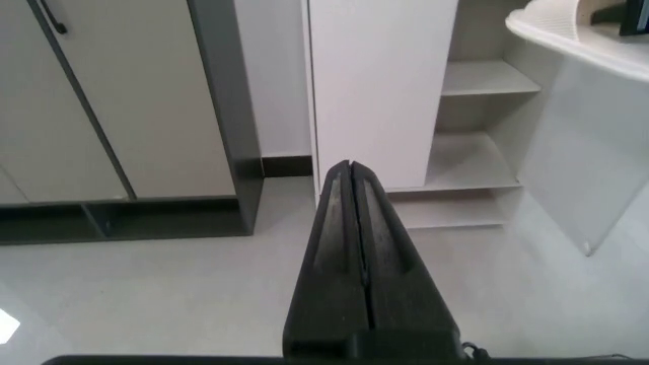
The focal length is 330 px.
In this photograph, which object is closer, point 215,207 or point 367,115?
point 367,115

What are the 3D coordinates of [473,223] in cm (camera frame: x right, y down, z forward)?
(37.7, 8.8, 81.3)

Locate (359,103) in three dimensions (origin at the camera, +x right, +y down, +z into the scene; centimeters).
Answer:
(7.3, -15.4, 61.3)

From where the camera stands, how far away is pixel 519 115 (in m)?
0.705

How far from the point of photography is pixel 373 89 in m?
0.597

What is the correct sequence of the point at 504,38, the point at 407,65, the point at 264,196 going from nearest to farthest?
the point at 407,65 < the point at 504,38 < the point at 264,196

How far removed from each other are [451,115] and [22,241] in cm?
111.5

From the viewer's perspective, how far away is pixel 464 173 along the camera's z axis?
766mm

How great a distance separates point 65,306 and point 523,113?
1.034 meters

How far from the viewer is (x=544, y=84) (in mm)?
616

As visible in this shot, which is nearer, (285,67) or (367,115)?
(367,115)

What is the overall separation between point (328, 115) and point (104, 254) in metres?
0.621

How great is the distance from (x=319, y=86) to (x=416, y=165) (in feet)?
0.863

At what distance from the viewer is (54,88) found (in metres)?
0.583

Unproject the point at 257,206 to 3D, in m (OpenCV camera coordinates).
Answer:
(-0.166, 0.049, 0.881)

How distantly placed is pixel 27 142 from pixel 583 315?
1.136 meters

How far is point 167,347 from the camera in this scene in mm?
609

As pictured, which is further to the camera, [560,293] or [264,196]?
[264,196]

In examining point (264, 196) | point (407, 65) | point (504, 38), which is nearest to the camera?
point (407, 65)

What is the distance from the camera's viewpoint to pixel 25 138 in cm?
63.9

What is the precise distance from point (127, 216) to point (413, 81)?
74.1 centimetres

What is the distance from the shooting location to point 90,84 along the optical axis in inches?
22.77

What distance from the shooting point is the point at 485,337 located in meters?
0.611
